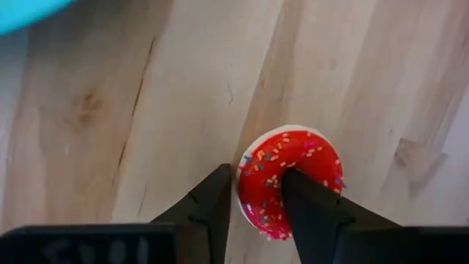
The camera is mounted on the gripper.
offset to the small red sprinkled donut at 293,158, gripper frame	Right 1.4cm, then up 1.1cm, then back 0.4cm.
